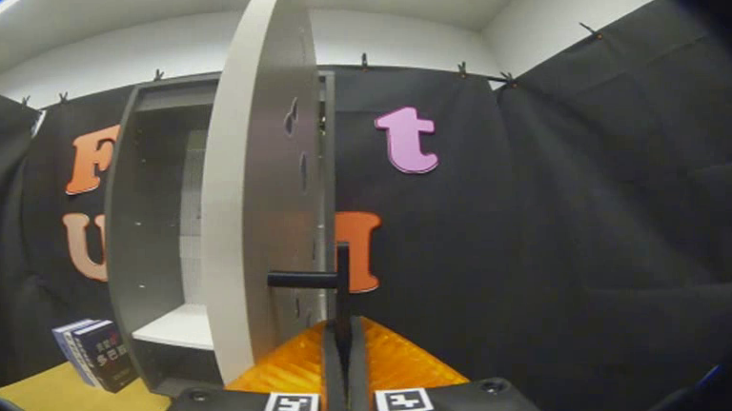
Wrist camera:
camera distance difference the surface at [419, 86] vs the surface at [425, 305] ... 17.3 cm
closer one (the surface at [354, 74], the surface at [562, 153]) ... The surface at [562, 153]
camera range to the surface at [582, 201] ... 85.9 cm
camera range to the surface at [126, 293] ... 48.5 cm
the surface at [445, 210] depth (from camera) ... 109.4 cm
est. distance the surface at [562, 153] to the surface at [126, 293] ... 136.1 cm
